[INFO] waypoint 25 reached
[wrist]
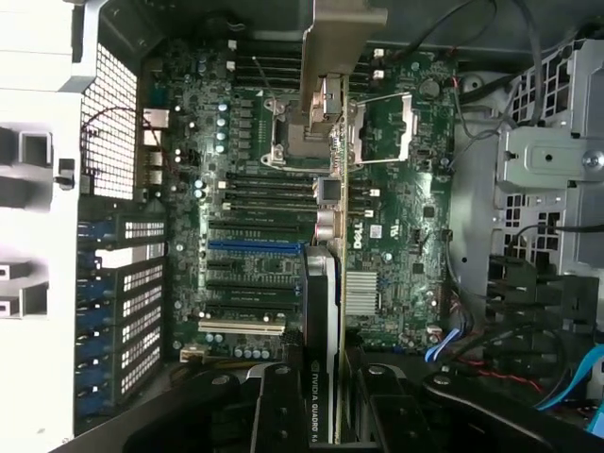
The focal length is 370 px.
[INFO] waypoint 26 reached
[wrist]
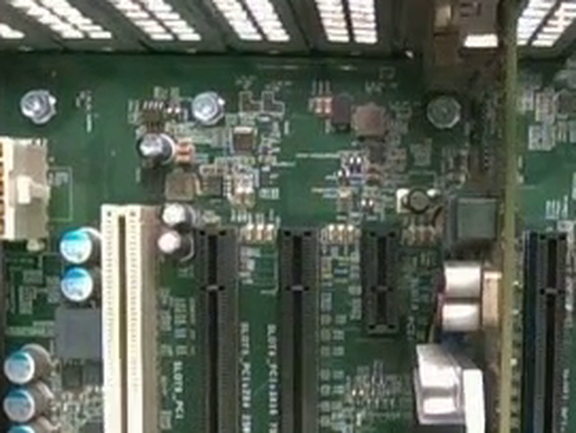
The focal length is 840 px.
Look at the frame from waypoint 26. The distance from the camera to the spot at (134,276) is 8 in.
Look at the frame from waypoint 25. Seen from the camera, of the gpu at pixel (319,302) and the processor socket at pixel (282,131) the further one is the processor socket.
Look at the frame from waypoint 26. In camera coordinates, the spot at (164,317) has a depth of 8 in.
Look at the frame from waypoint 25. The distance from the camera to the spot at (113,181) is 12 in.
